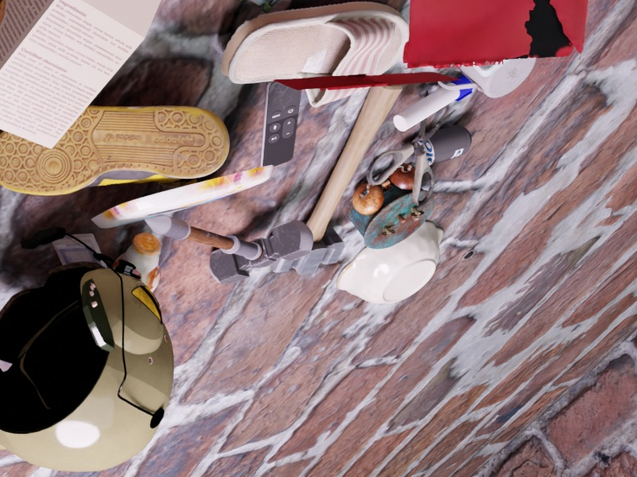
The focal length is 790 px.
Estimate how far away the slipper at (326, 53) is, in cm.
86.8
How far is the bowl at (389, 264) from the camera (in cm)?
136.6
